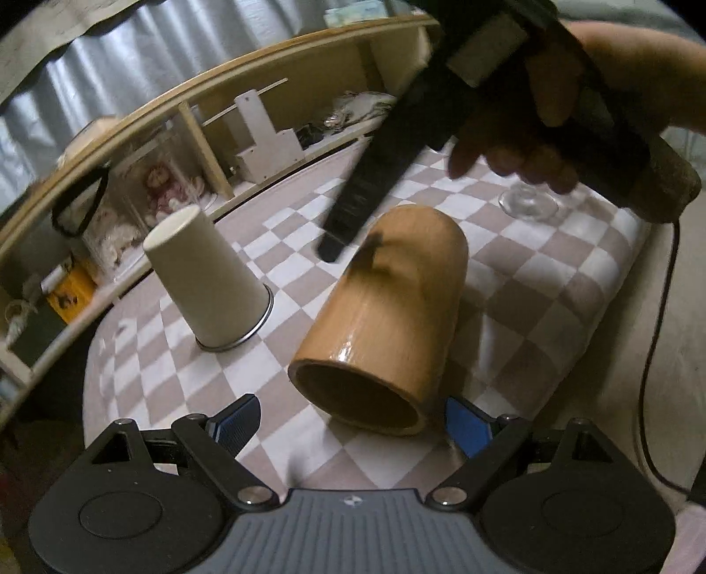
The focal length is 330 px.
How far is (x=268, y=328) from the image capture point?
0.27 meters

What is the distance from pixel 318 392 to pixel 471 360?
0.09 m

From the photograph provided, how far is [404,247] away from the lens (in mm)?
157

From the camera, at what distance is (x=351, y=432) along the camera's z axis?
18.3 cm

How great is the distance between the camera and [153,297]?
1.630 ft

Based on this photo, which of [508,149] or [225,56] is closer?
[508,149]

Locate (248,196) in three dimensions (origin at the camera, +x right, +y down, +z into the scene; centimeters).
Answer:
(-22.8, -27.8, 66.8)

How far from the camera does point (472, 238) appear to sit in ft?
0.87

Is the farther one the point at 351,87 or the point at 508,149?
the point at 351,87

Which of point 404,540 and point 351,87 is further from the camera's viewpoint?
point 351,87

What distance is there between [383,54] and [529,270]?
1064mm

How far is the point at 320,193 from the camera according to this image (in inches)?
16.25

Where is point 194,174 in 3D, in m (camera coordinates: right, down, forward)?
(-0.363, -0.342, 0.647)

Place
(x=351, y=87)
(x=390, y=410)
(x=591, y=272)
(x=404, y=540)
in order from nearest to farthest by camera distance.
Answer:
1. (x=404, y=540)
2. (x=390, y=410)
3. (x=591, y=272)
4. (x=351, y=87)

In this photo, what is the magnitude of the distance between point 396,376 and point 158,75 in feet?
3.47

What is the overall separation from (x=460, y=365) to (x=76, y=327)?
2.562 ft

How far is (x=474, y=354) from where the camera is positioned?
0.628 ft

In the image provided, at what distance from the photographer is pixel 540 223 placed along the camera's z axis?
9.90 inches

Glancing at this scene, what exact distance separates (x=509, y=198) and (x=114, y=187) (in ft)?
2.58

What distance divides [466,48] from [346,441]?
19.8 cm

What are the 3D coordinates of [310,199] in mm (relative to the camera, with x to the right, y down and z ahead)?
(-54, -160, 408)

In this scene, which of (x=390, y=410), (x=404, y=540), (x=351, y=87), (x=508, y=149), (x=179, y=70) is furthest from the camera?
(x=351, y=87)

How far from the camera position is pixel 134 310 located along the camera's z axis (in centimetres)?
50.3
